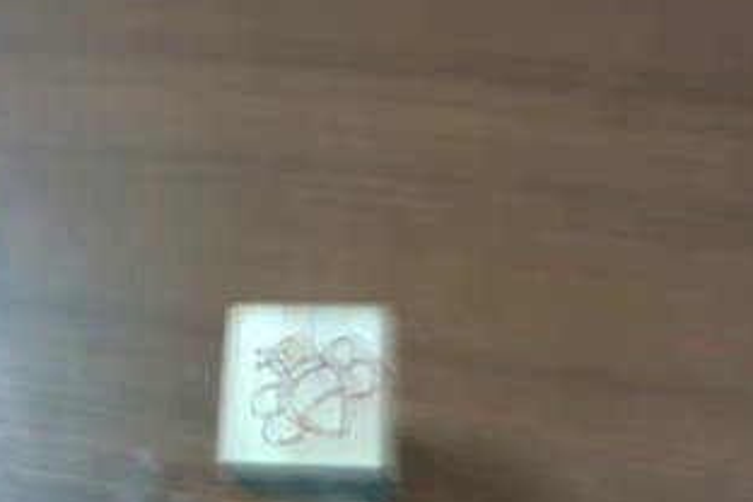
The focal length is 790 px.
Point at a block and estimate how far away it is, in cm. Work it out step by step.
Location: (310, 360)
Edges: (220, 409), (394, 409)
Size in the image = 394 - 220 = 174 px
Actual size ≈ 3.2 cm
Depth = focal length × actual size / size in the image = 790 × 3.2 / 174 = 14.5 cm
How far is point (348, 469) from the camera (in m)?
0.138
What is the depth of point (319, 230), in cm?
25.2
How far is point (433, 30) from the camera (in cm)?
27.7
